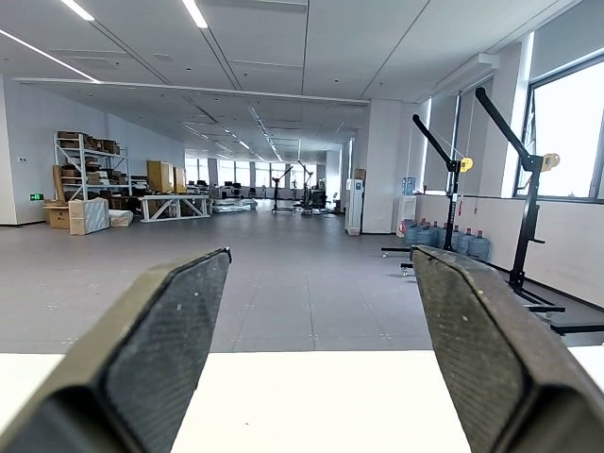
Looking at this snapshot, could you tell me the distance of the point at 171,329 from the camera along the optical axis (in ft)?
0.22

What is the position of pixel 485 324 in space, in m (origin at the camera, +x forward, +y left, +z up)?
(0.061, -0.036, -0.018)

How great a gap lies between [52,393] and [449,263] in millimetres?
86

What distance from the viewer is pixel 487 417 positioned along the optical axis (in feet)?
0.20

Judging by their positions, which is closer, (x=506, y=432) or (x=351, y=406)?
(x=506, y=432)

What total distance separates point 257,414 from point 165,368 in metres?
0.30

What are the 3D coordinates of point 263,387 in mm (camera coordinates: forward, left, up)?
(352, 63, -182)

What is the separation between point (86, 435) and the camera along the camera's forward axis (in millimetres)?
48

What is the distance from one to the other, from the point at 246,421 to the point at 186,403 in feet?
0.91

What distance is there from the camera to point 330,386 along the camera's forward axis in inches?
14.12

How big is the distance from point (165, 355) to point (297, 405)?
0.31 meters

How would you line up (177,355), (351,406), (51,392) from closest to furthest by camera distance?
(51,392)
(177,355)
(351,406)

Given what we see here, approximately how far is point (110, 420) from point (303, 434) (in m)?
0.29

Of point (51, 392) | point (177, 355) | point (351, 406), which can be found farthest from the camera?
point (351, 406)

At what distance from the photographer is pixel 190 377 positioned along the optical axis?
2.95 inches

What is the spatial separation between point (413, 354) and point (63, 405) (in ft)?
1.52

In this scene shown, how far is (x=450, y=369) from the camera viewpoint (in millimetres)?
77

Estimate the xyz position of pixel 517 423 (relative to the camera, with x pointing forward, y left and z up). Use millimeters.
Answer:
(54, -39, -35)

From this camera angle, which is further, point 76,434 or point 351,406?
point 351,406

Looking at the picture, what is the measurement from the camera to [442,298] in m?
0.08

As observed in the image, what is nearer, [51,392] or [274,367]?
[51,392]

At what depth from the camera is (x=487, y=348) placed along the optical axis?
6.1 centimetres

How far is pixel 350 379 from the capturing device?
0.37m
